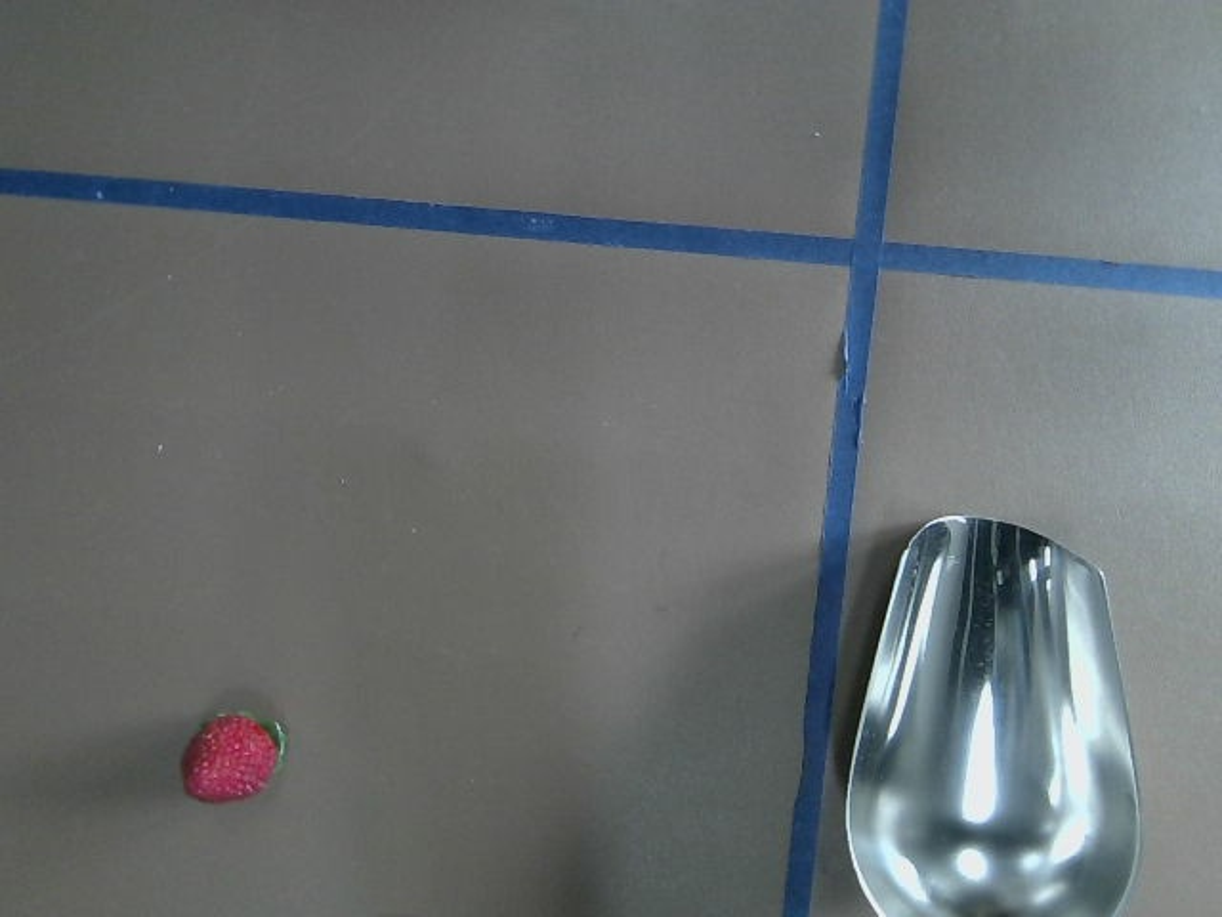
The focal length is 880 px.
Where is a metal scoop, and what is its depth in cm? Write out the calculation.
Position in the image: (993, 734)
Edges: (860, 716), (1127, 716)
Size in pixels = 1127 − 860 = 267 px
True size ≈ 9.3 cm
Distance = focal length × true size / size in pixels = 880 × 9.3 / 267 = 30.7 cm
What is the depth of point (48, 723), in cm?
34.0
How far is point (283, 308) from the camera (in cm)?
33.1
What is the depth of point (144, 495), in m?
0.34
